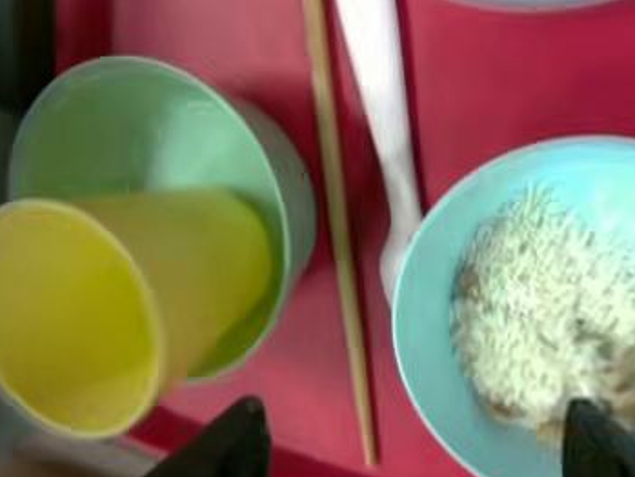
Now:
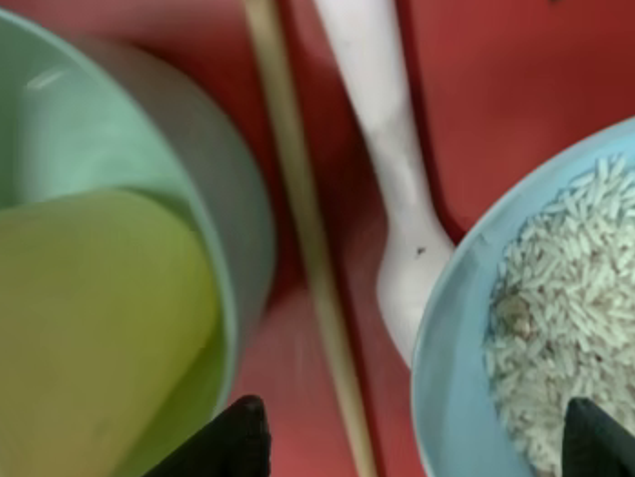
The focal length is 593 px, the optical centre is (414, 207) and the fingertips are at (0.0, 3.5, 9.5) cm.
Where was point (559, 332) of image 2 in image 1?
[497, 295]
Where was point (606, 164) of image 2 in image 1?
[533, 186]
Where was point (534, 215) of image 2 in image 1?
[485, 218]
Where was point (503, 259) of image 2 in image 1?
[464, 246]
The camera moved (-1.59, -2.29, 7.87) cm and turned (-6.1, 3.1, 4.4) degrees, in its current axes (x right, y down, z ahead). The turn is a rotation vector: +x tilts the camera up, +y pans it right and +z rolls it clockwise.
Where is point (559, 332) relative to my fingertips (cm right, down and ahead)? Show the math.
In image 1: (497, 295)
Lens distortion: small
Without the rotation = (497, 295) rotated by (6.1, -3.1, -4.4) degrees = (468, 226)
Parallax in y = 226 - 332 = -106 px
Pixels from centre = 226 - 207 = 19 px
Depth = (focal length * move down - pixels from centre * move ahead) / parallax = (593 * (-2.29) - 19 * 7.87) / (-106) = (-1357.97 - 149.53) / (-106) = -1507.5 / (-106) = 14.2 cm
Right of the camera = (x - centre x) * depth / focal length = (559 - 414) * 14.2 / 593 = 3.5 cm
Down from the camera = (y - centre y) * depth / focal length = (332 - 207) * 14.2 / 593 = 3.0 cm
From the fingertips = (right, down, depth) - fingertips = (3.5, 3.0, 14.2) - (0.0, 3.5, 9.5) = (3.5, -0.5, 4.7) cm
Between the fingers? no
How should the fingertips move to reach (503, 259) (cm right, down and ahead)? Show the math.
In image 1: (464, 246)
Lens distortion: small
Without the rotation = (464, 246) rotated by (6.1, -3.1, -4.4) degrees = (432, 180)
Parallax in y = 180 - 259 = -79 px
Pixels from centre = 180 - 207 = -27 px
Depth = (focal length * move down - pixels from centre * move ahead) / parallax = (593 * (-2.29) - (-27) * 7.87) / (-79) = (-1357.97 - (-212.49)) / (-79) = -1145.48 / (-79) = 14.5 cm
Right of the camera = (x - centre x) * depth / focal length = (503 - 414) * 14.5 / 593 = 2.2 cm
Down from the camera = (y - centre y) * depth / focal length = (259 - 207) * 14.5 / 593 = 1.3 cm
From the fingertips = (right, down, depth) - fingertips = (2.2, 1.3, 14.5) - (0.0, 3.5, 9.5) = (2.2, -2.2, 5.0) cm
Between the fingers? no
